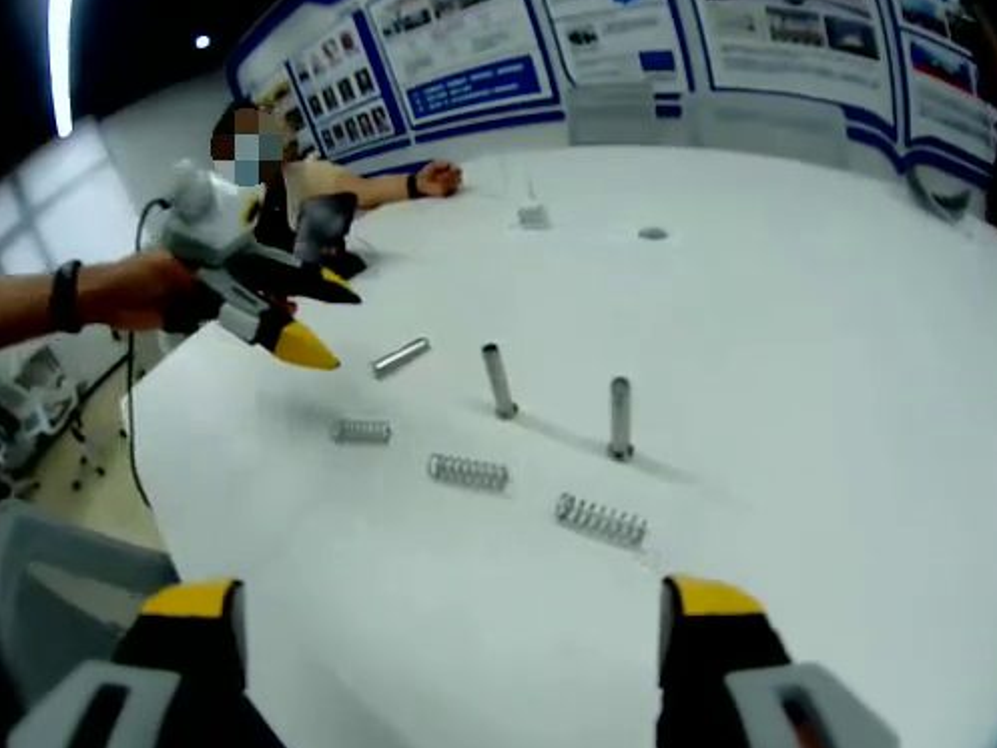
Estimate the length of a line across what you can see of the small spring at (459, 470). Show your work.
Physical size ≈ 5.5 cm
Opposite edges: (427, 465), (508, 479)
Apparent size = √((508 − 427)² + (479 − 465)²) = 82 px
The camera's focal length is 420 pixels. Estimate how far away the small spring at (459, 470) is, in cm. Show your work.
Depth = focal length × physical size ÷ apparent size = 420 × 5.5 ÷ 82 = 28.2 cm
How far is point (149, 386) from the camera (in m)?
0.592
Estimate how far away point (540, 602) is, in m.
0.192
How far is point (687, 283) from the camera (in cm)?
36.2
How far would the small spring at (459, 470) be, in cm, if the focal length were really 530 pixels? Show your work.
Depth = focal length × physical size ÷ apparent size = 530 × 5.5 ÷ 82 = 35.5 cm
